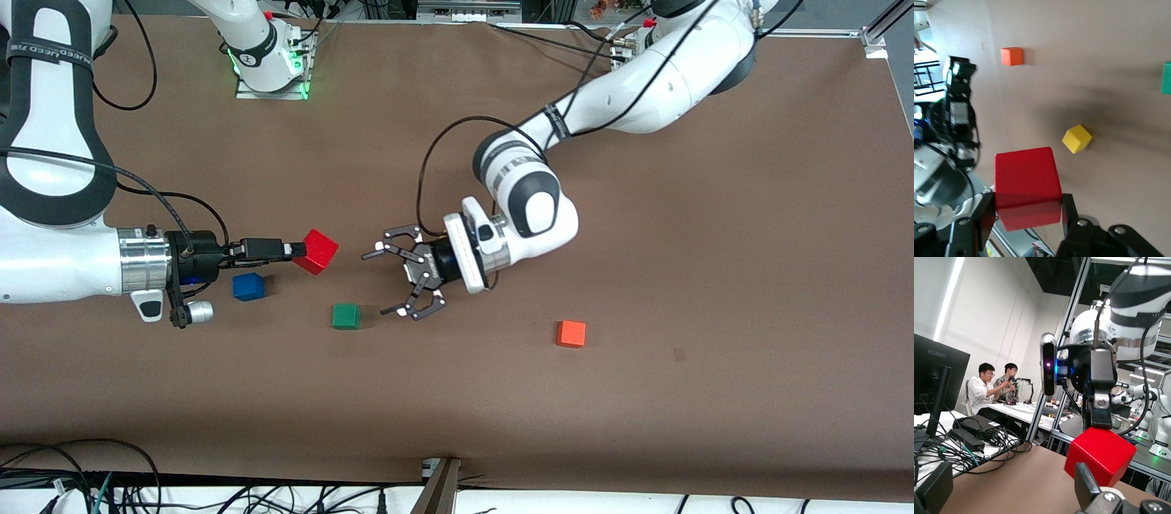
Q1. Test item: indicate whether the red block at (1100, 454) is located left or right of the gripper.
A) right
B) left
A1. A

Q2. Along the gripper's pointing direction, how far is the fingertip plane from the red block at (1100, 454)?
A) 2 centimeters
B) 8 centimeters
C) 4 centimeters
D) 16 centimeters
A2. B

